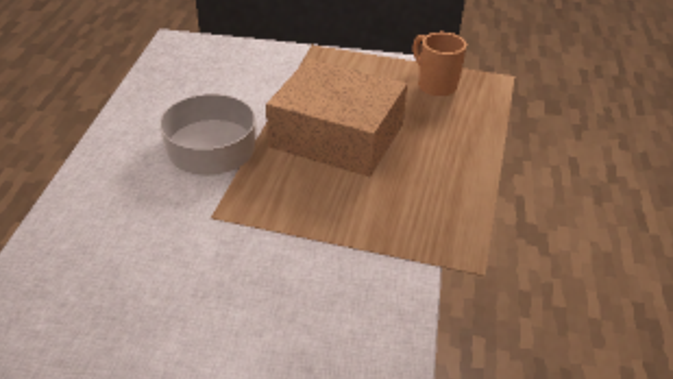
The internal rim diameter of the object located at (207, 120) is 13 cm.
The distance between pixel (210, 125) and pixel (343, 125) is 23 cm.
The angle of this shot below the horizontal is 41°.
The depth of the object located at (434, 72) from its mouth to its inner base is 8 cm.
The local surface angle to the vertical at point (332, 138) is 0°.
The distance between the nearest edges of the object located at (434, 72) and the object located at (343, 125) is 10 cm.
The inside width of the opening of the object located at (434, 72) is 6 cm.
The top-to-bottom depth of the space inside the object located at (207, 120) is 4 cm.
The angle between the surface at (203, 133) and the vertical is 89°.
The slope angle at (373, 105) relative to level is 1°.
